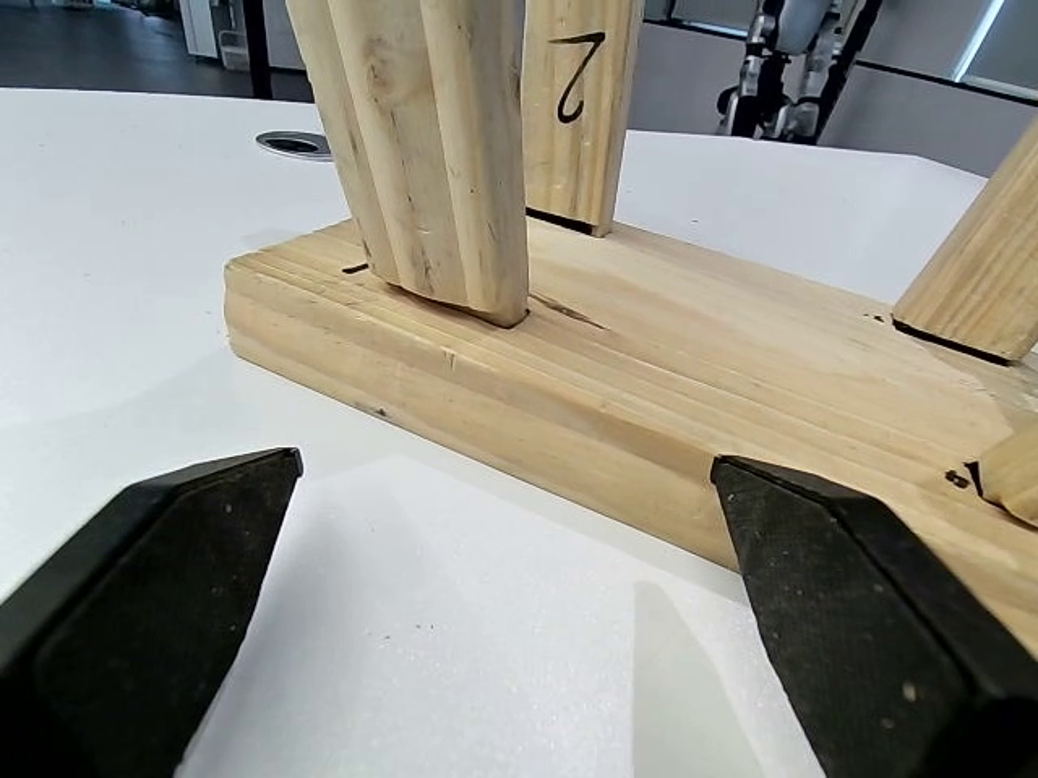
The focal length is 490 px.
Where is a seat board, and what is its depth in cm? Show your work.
Location: (536, 420)
Edges: (234, 260), (974, 486)
Apparent span = √((974 − 234)² + (486 − 260)²) = 774 px
Actual span ≈ 20.5 cm
Distance from the camera = focal length × actual span / apparent span = 490 × 20.5 / 774 = 13.0 cm
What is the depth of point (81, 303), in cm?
16.7
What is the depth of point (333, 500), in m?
0.122
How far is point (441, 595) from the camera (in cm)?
10.7
